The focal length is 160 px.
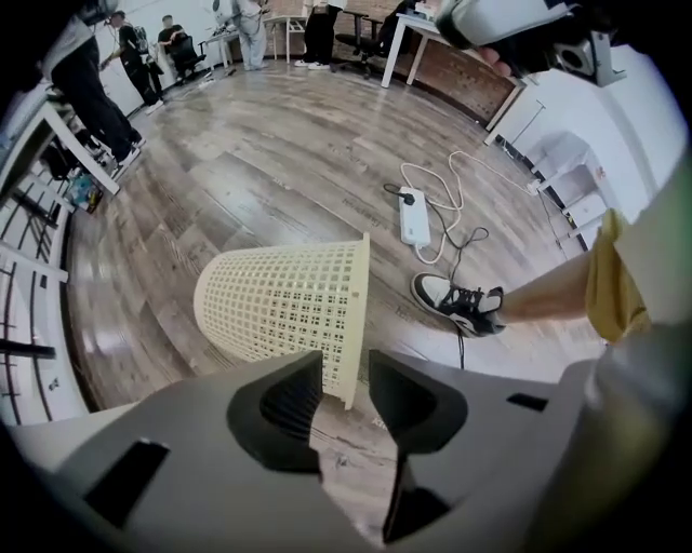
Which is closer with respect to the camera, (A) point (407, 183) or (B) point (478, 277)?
(B) point (478, 277)

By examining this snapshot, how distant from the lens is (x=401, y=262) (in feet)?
1.536

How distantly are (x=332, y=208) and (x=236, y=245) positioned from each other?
0.308m

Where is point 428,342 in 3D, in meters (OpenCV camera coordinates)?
(0.229, 0.193, 0.410)

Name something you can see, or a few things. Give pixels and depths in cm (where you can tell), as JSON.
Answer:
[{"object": "wastebasket", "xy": [284, 306]}, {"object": "white power strip", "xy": [414, 215], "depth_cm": 49.0}]

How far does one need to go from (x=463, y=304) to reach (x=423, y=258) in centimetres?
18.3

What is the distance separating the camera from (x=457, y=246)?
0.518 meters

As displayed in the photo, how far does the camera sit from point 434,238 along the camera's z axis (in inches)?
20.17

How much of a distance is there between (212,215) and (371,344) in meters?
0.621

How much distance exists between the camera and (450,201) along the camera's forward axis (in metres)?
0.586

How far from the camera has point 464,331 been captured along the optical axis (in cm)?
40.9

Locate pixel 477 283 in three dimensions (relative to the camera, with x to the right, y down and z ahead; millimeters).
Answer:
(464, 33, 491)

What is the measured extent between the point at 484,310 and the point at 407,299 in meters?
0.203

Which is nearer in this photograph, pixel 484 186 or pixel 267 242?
pixel 267 242

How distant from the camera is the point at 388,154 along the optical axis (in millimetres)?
623

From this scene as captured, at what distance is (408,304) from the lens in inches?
17.13

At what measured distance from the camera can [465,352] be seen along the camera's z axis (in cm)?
40.8

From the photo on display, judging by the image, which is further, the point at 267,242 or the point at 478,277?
the point at 478,277
